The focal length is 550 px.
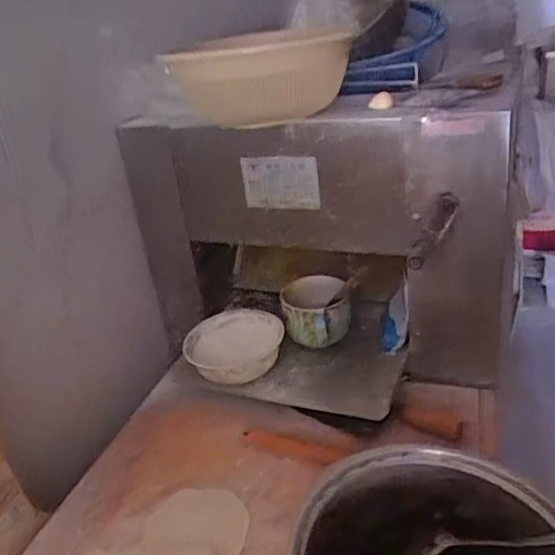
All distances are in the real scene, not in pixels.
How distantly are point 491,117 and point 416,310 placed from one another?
30.9cm

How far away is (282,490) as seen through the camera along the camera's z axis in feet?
2.449

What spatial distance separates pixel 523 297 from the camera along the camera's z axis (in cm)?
257.7

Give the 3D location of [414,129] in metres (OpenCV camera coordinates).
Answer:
(0.186, -0.201, 0.750)

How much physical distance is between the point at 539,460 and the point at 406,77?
1612 millimetres

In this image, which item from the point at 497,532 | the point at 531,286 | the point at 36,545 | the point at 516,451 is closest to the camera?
the point at 497,532

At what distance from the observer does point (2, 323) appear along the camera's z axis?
945 mm

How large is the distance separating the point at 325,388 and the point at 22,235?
1.809 ft

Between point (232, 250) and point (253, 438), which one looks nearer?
point (253, 438)

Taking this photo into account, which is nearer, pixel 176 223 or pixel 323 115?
pixel 323 115

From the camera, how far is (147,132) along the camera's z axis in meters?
0.959

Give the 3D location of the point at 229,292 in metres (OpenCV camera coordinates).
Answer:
(-0.103, 0.032, 1.186)

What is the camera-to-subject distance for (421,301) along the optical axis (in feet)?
2.824

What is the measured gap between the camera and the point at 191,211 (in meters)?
1.094

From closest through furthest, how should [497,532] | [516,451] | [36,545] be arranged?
[497,532] → [36,545] → [516,451]

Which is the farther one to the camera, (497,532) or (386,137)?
(386,137)

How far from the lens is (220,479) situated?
825mm

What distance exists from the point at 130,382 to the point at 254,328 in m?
0.281

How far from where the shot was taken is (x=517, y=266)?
2561 millimetres

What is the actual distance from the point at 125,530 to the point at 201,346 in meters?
0.333

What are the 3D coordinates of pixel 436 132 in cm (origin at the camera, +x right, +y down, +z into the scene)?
(21.2, -19.4, 73.8)

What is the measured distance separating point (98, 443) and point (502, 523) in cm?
76.3

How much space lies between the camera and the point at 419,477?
59.6 centimetres
